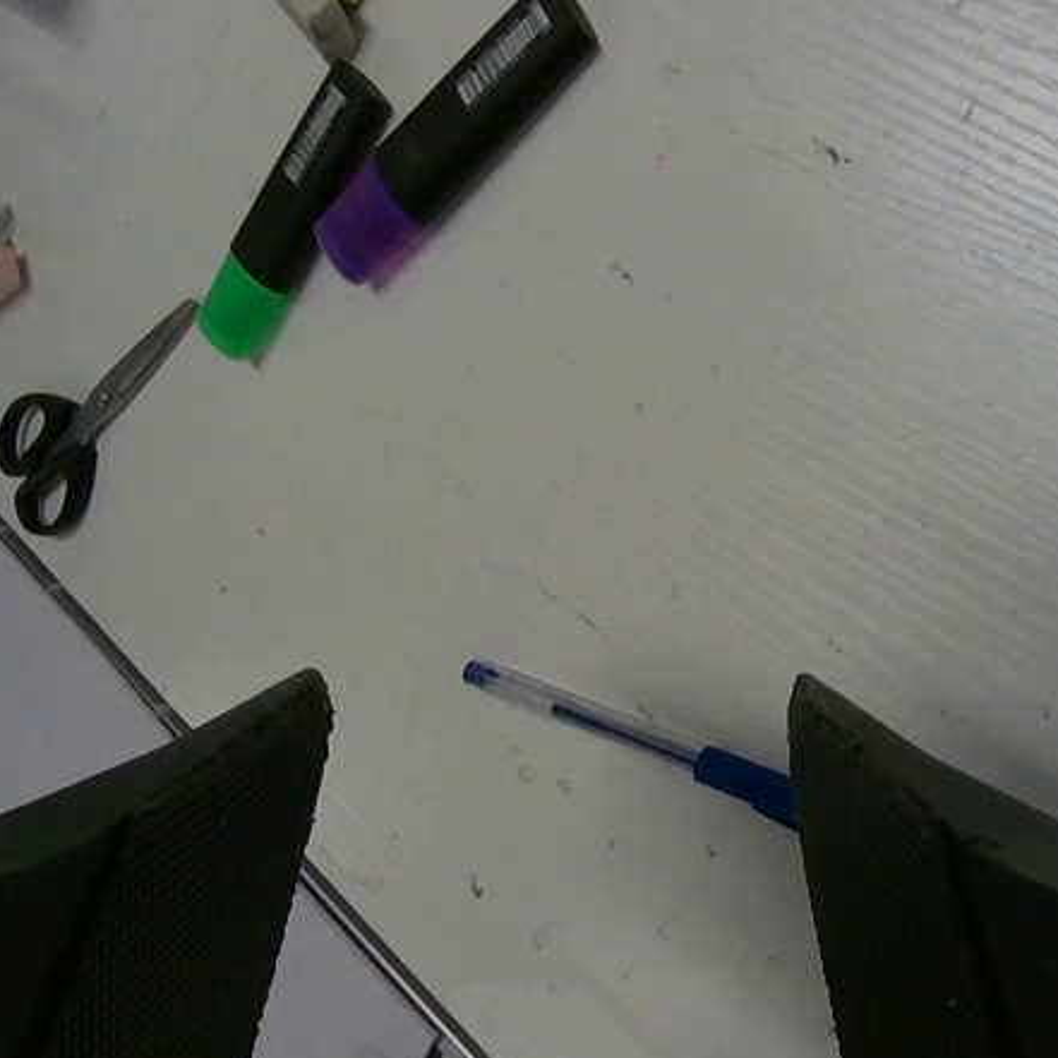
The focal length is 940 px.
1. If I drew a straight line from the purple highlighter at (x=464, y=125) to the green highlighter at (x=341, y=125), how long would it be, in inches? No need to be exact.
2 inches.
2. Compare the depth of the green highlighter at (x=341, y=125) and the blue pen at (x=720, y=768); which is closer to the camera?
The blue pen.
3. How long is the green highlighter at (x=341, y=125), as best you can tell, in inches? No need to be exact.
4 inches.
